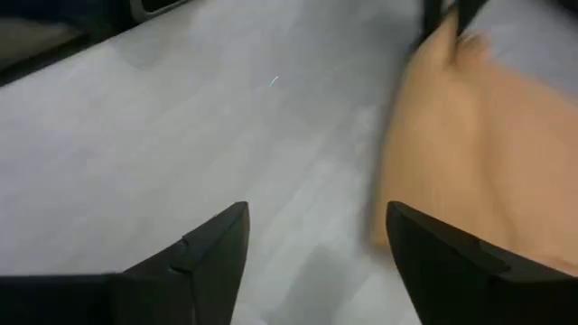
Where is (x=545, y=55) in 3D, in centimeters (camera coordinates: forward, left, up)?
(32.5, -28.6, 12.2)

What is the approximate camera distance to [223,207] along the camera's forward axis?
12.3 centimetres

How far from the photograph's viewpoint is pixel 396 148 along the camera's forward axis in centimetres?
16.2

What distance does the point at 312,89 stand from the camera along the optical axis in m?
0.17

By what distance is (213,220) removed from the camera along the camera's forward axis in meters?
0.09

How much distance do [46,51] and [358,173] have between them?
15.8 centimetres

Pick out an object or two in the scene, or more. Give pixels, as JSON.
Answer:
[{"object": "towel", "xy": [470, 154]}]

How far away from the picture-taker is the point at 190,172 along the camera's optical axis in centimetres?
12.5

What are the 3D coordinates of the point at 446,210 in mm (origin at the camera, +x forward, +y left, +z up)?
(147, -79, -24)

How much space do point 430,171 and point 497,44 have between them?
0.24 metres

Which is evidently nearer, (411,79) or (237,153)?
(237,153)

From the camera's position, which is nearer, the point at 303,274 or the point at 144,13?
the point at 303,274

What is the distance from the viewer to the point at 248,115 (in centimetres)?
15.0

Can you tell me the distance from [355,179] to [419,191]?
3.3 centimetres

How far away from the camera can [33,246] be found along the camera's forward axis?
96 millimetres

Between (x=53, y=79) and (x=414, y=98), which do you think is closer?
(x=53, y=79)

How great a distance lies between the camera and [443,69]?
190 millimetres

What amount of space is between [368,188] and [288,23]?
0.12m
